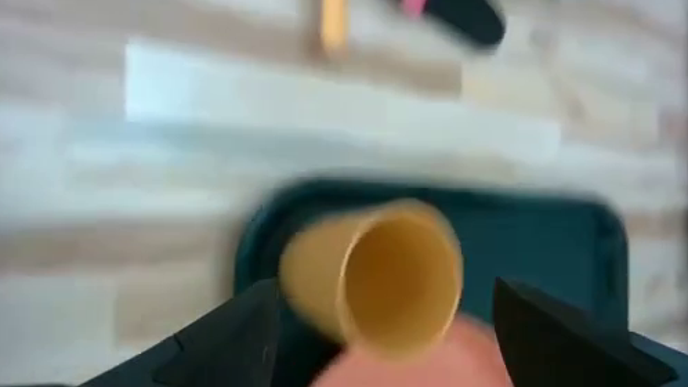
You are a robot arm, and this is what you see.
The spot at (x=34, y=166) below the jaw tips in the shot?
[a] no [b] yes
a
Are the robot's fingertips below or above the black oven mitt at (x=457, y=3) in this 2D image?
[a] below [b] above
a
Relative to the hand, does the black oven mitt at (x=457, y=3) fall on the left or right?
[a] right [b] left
a
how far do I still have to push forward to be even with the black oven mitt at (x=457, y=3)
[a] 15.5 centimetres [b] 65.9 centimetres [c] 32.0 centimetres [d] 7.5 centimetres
c
